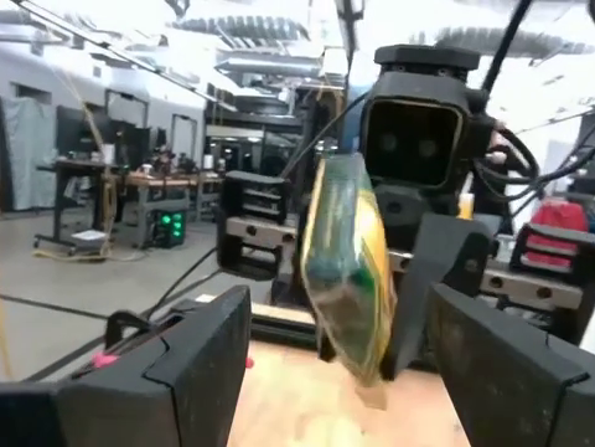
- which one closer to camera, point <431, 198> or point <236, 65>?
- The nearer one is point <431, 198>.
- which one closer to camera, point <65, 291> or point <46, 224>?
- The nearer one is point <65, 291>.
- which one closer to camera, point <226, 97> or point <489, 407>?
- The nearer one is point <489, 407>.
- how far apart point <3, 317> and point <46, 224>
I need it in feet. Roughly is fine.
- Around 10 feet.
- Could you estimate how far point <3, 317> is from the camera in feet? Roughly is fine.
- Maybe 9 feet.
